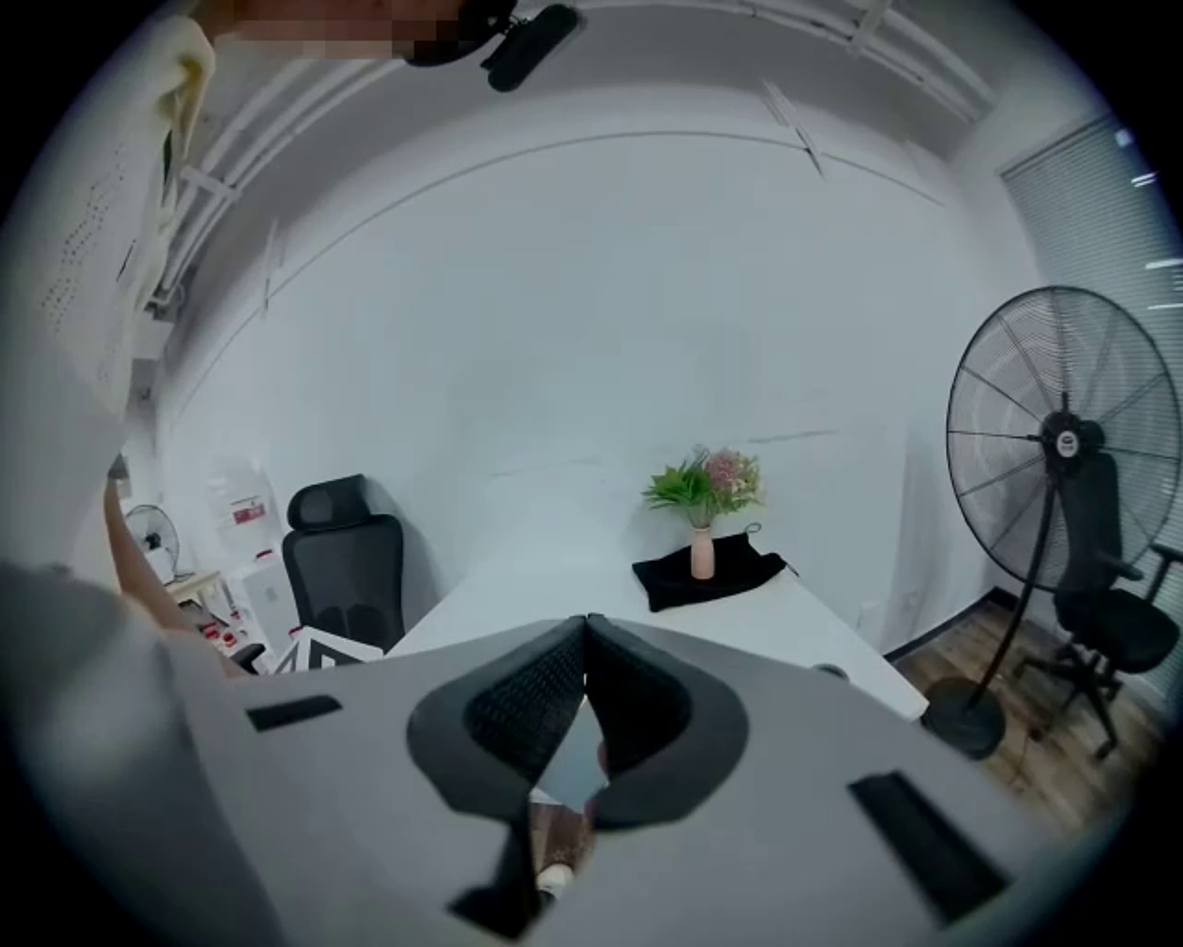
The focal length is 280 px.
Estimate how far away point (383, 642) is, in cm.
69.6
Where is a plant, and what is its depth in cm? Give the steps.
Pixel: (708, 485)
Edge pixels: (660, 508), (756, 461)
Span in the image = √((756 − 660)² + (508 − 461)²) = 107 px
True span ≈ 24.2 cm
Depth = focal length × true span / span in the image = 280 × 24.2 / 107 = 63.3 cm
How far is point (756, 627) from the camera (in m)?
0.421
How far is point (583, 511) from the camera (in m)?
0.753
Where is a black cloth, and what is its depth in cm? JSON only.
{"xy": [742, 570], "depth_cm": 60.4}
